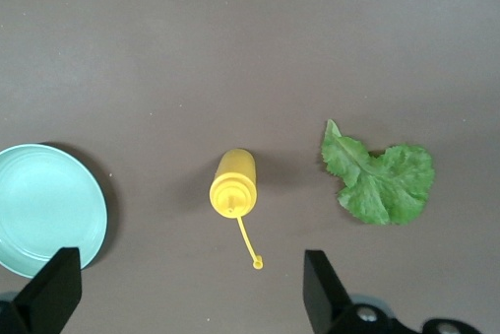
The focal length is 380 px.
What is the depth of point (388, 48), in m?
0.486
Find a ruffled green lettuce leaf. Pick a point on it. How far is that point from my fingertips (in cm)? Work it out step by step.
Where the fingertips would meet: at (195, 258), depth ≈ 16.4 cm
Ruffled green lettuce leaf: at (381, 177), depth ≈ 49.8 cm
Ahead = object depth - fingertip depth = 49.8 - 16.4 = 33.4 cm
Right of the fingertips ≈ 22.2 cm
Down from the fingertips ≈ 1.6 cm
Distance = √(ahead² + right² + down²) = √(33.4² + 22.2² + 1.6²) = 40.1 cm
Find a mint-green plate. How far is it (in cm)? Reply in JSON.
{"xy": [37, 207], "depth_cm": 55.0}
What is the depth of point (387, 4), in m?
0.479
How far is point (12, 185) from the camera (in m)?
0.546
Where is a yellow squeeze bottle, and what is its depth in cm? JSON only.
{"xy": [233, 182], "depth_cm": 37.6}
